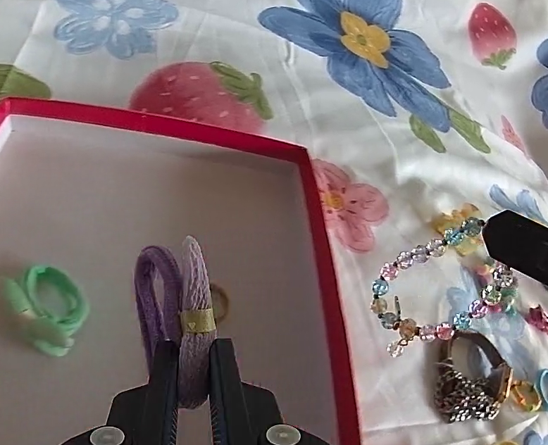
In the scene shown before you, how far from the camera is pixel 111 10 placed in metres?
0.343

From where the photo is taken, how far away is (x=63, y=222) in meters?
0.223

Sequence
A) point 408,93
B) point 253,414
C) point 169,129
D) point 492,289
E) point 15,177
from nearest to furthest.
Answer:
point 253,414 < point 15,177 < point 169,129 < point 492,289 < point 408,93

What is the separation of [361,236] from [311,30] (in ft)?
0.949

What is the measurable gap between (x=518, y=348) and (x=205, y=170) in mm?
293

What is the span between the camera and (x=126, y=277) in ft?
0.710

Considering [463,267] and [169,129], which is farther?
[463,267]

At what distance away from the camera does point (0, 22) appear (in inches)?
11.37

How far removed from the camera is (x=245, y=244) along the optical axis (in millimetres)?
259

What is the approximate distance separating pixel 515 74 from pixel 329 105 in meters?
0.492

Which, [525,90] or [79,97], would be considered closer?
[79,97]

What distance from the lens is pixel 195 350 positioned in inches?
4.43

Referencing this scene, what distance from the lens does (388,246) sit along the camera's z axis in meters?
0.317

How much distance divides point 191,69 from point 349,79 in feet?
0.618

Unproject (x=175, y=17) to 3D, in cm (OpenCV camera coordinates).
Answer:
(-8.7, -19.6, 37.4)

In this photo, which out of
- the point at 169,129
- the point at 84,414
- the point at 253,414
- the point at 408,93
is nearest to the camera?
the point at 253,414

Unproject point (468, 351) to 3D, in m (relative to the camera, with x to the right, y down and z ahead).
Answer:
(0.146, 0.090, 0.288)

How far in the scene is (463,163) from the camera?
1.496 ft

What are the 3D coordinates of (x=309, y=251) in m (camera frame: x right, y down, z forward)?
(0.022, 0.017, 0.266)

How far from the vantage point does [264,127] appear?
0.338 metres

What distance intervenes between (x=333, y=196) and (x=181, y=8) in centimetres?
23.2

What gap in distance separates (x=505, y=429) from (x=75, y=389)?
0.276 meters
